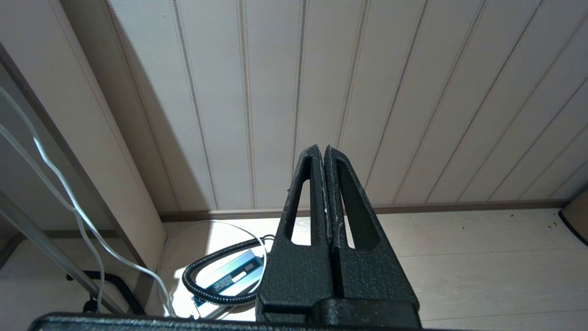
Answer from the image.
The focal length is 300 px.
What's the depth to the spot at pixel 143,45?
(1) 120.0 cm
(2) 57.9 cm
(2) 57.9 cm

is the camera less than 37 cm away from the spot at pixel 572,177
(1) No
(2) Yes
(1) No

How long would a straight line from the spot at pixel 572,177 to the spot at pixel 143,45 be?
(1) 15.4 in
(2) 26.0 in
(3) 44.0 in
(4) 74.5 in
(3) 44.0 in

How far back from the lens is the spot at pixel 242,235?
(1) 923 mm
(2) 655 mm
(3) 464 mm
(1) 923 mm

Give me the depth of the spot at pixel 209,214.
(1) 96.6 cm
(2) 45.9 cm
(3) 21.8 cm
(1) 96.6 cm

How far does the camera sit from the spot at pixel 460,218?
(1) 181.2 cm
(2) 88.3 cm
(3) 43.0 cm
(2) 88.3 cm

